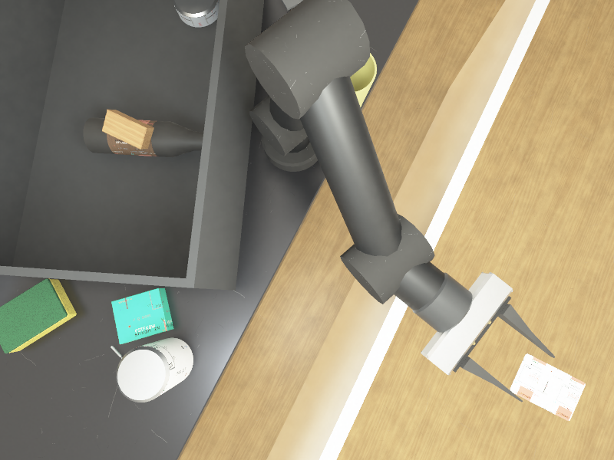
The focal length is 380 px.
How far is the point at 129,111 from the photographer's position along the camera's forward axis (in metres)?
0.696

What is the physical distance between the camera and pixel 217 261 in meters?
0.514

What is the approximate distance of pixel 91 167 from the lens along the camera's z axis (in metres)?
0.680

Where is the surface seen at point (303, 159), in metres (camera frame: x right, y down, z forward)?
(-0.006, -0.120, 0.639)

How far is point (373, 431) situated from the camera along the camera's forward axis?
1.304 m

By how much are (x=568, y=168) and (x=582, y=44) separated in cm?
53.3

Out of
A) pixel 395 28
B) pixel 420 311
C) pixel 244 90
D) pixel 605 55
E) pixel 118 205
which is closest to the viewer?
pixel 420 311

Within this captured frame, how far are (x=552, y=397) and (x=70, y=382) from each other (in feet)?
2.361

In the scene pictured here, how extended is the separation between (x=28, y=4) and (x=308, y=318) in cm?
112.4

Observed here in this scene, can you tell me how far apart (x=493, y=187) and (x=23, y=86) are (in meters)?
1.435

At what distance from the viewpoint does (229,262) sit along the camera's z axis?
0.581 meters

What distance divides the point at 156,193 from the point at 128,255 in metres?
0.117

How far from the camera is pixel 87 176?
677mm

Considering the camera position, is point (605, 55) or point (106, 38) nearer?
point (106, 38)

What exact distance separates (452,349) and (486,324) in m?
0.056

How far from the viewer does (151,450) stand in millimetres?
600

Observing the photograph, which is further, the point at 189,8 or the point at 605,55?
the point at 605,55

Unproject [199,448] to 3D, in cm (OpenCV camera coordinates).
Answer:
(-37.3, 75.8, 130.9)

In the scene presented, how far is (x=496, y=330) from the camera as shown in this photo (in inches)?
53.14

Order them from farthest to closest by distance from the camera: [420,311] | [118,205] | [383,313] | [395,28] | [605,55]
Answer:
[605,55] > [395,28] > [118,205] > [383,313] > [420,311]

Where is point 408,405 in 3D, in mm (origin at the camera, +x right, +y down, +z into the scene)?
(354, 613, 1315)

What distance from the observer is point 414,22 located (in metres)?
1.565
